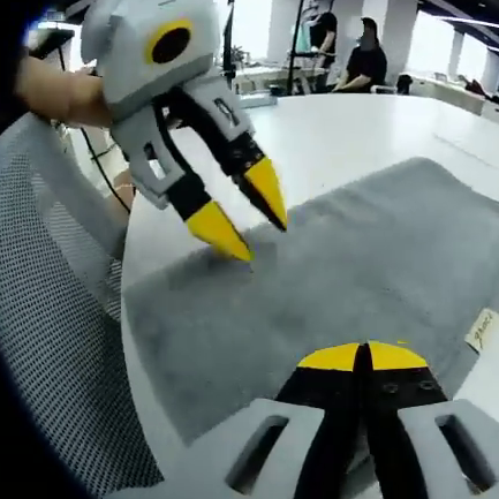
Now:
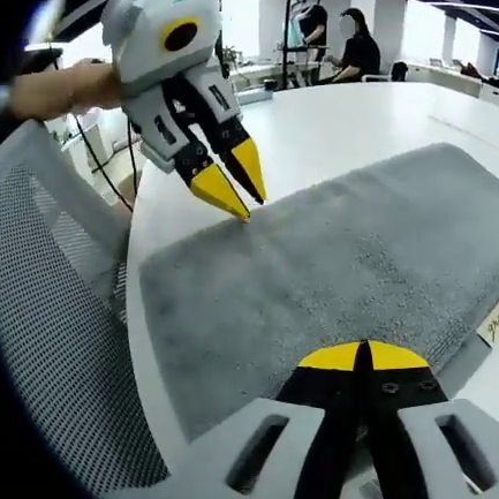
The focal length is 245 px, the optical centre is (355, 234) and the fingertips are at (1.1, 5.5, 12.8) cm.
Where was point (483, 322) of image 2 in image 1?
[469, 329]
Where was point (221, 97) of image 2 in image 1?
[229, 111]
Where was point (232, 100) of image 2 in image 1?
[241, 113]
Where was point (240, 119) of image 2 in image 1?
[252, 134]
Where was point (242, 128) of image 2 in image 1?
[255, 145]
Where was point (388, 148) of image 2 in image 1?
[386, 160]
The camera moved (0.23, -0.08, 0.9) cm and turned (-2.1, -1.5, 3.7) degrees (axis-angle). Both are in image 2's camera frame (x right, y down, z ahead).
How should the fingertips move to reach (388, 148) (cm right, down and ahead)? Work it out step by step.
Same point in image 1: (386, 160)
Lens distortion: small
With the camera's turn undone = (386, 160) rotated by (2.1, 1.5, -3.7) degrees = (388, 148)
Parallax in x = 388 − 388 = 0 px, too small to triangulate
Depth by eye ≈ 32.4 cm
Right of the camera ≈ 4.7 cm
Down from the camera ≈ -12.0 cm
Offset = (right, down, depth) − fingertips = (4.7, -12.0, 32.4) − (1.1, 5.5, 12.8) = (3.6, -17.5, 19.6) cm
Would closing now pinch that exact spot? no
